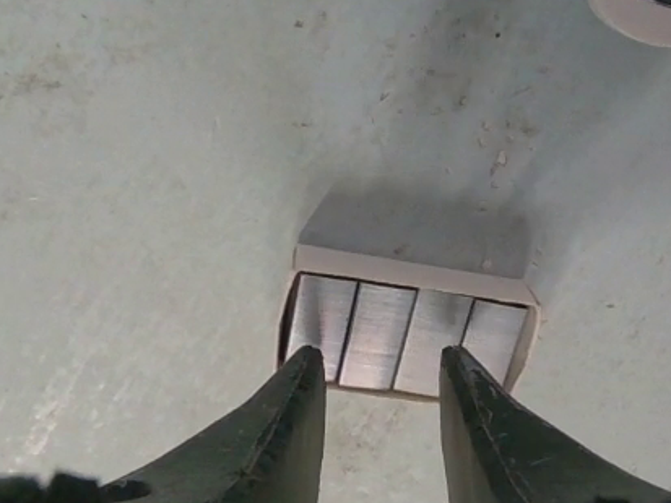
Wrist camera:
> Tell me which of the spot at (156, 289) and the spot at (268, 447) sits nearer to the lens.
Checking the spot at (156, 289) against the spot at (268, 447), the one with less depth is the spot at (268, 447).
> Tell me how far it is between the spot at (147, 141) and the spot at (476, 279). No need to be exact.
The 3D distance between the spot at (147, 141) and the spot at (476, 279) comes to 3 inches.
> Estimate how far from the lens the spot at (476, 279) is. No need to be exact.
The z-distance from the camera to the spot at (476, 279) is 6 inches.
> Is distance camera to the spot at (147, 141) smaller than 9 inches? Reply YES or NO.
YES.
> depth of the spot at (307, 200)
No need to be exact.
Along the camera's viewing axis, the spot at (307, 200) is 6 inches out.
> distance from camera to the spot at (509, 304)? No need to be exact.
Along the camera's viewing axis, the spot at (509, 304) is 6 inches out.
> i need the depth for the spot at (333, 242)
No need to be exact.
The spot at (333, 242) sits 6 inches from the camera.
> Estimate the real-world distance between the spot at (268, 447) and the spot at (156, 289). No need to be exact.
A straight line from the spot at (268, 447) to the spot at (156, 289) would be 3 inches long.
